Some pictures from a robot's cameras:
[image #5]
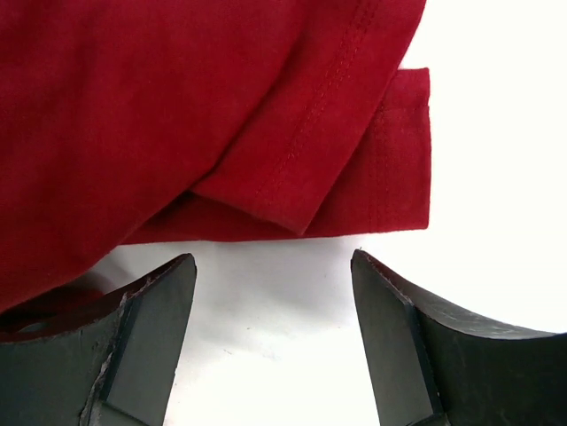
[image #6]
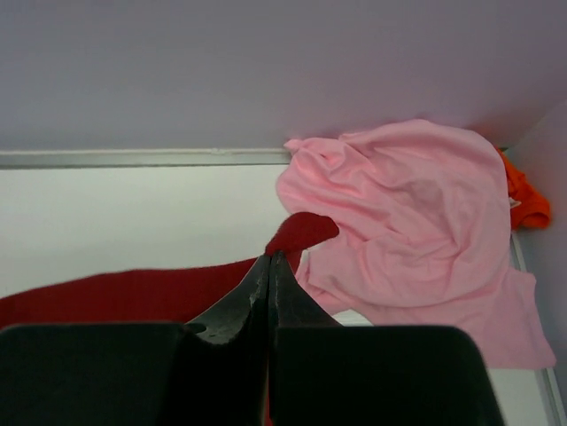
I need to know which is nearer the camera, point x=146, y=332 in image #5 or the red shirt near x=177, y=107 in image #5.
The nearer one is point x=146, y=332 in image #5.
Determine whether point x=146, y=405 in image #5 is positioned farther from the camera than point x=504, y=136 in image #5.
no
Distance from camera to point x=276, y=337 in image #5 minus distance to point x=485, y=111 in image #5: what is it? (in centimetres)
4.6 centimeters farther.
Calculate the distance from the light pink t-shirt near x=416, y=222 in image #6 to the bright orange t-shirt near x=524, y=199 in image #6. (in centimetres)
Around 18.8 centimeters, point to point.
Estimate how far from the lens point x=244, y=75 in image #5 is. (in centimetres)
The depth is 13.1 centimeters.
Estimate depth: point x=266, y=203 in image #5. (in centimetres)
Looks like 13.7 centimeters.
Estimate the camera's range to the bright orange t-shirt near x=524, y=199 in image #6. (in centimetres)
About 58.5 centimeters from the camera.
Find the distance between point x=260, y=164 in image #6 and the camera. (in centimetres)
Its depth is about 64.3 centimeters.
